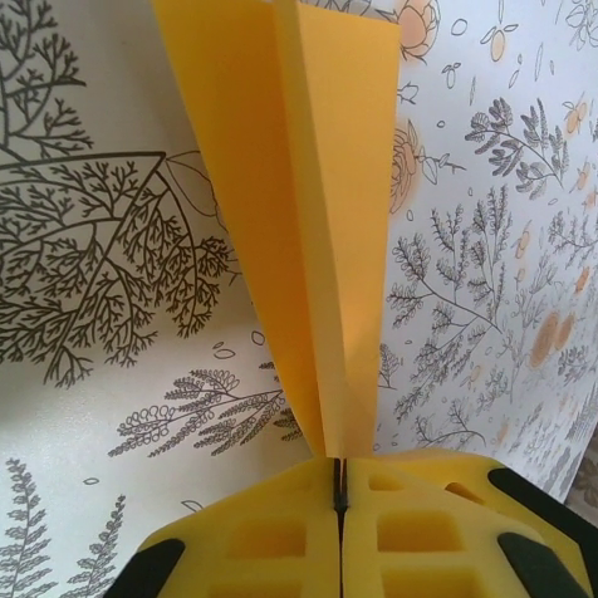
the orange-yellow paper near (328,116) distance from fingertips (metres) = 0.07
